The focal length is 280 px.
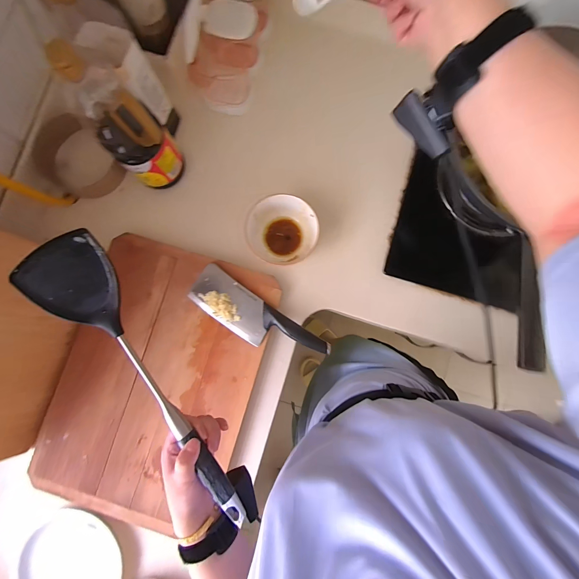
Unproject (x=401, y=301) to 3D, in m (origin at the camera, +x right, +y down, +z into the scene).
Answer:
(0.225, 0.023, 0.571)

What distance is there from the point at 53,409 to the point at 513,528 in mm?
679

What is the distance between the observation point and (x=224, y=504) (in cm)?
32.6

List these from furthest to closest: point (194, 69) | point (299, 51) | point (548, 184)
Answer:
point (299, 51) > point (194, 69) > point (548, 184)

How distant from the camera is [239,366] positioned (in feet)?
1.70

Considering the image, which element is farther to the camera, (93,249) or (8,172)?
(8,172)

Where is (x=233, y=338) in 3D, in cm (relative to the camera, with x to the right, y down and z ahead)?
(-10.5, 9.2, 52.9)

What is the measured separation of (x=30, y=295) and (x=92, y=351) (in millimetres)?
239

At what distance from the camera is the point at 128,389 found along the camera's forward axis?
0.52 metres

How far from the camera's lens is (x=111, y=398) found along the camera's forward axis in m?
0.52

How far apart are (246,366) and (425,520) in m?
0.38

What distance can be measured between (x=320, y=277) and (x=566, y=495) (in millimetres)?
461

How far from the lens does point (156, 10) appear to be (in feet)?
1.88

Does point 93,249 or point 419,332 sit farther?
point 419,332

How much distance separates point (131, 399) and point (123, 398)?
0.051 feet

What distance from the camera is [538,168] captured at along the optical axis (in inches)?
8.54

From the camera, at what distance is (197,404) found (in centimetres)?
51.1

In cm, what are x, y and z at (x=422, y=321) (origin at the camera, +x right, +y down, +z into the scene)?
(26.3, 6.3, 56.2)

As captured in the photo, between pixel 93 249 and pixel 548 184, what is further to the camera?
pixel 93 249

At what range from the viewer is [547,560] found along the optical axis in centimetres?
13.8

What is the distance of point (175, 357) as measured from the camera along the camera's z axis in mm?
523

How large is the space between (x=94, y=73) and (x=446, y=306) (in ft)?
2.24

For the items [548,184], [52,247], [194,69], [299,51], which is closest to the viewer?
[548,184]
